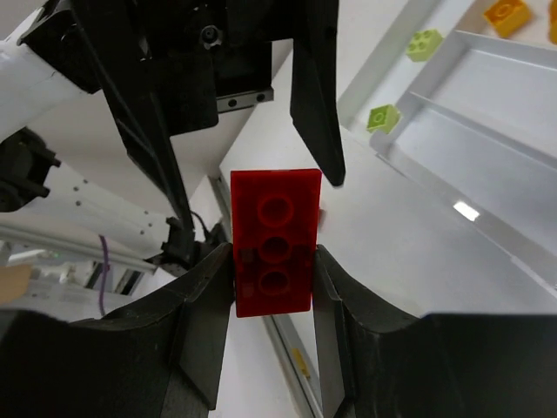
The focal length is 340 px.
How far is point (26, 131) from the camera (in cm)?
40.7
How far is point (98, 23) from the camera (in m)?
0.144
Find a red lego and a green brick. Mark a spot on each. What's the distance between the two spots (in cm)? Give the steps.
Red lego: at (275, 204), depth ≈ 12.4 cm
Green brick: at (424, 43), depth ≈ 43.2 cm
Offset in the image plane ≈ 27.5 cm
Depth offset = 43.2 − 12.4 = 30.8 cm
Distance = √(offset in the image plane² + depth offset²) = √(27.5² + 30.8²) = 41.3 cm
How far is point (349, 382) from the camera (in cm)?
6.2
